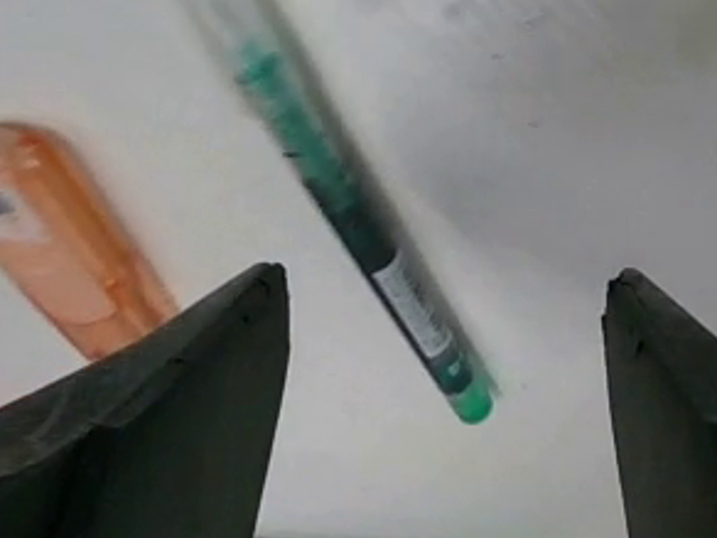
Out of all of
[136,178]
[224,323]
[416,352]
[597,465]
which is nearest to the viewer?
[224,323]

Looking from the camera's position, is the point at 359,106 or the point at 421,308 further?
the point at 421,308

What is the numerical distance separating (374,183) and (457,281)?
33 mm

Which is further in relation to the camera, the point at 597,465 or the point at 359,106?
the point at 597,465

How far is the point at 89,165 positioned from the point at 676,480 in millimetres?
150

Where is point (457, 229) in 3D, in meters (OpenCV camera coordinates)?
(0.021, -0.008, 0.200)

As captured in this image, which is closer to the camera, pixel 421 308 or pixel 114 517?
pixel 114 517

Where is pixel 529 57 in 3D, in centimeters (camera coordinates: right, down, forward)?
(3.0, -3.7, 16.3)

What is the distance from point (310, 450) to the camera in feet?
0.924

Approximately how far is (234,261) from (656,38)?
0.360 feet

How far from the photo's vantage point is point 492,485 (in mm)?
278

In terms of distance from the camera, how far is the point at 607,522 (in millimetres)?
282

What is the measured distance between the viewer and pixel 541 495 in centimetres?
27.7

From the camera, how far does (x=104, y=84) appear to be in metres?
0.190

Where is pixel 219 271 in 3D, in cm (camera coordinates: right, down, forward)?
(-3.1, 0.0, 22.7)

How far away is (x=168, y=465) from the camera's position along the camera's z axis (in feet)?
0.330

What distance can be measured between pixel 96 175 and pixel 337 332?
0.067 metres

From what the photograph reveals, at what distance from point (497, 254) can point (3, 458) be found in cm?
13.7

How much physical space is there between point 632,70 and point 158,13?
84 millimetres

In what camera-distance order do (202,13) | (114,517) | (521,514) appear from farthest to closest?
(521,514) → (202,13) → (114,517)

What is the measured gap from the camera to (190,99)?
0.188 metres

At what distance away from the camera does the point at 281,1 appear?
0.165 meters

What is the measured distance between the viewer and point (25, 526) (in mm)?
72
